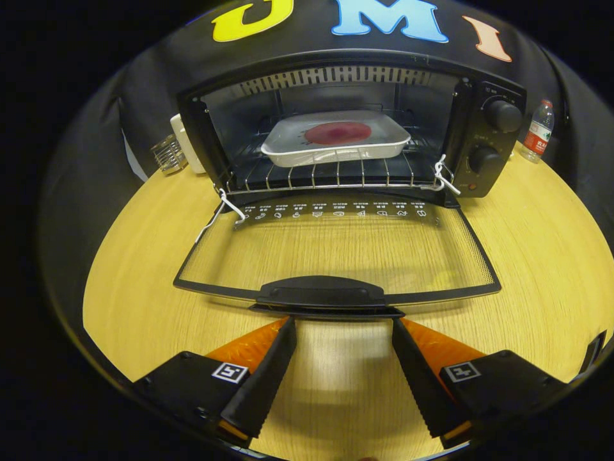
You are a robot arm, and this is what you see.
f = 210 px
Point to the door handle.
=> (321, 291)
Could you estimate how far pixel (402, 238) is from the camera?
=> 0.191 m
Please estimate how far pixel (226, 119) lies from pixel (208, 149).
=> 0.049 m
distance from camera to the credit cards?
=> Not in frame
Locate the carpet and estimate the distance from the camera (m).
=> Not in this picture
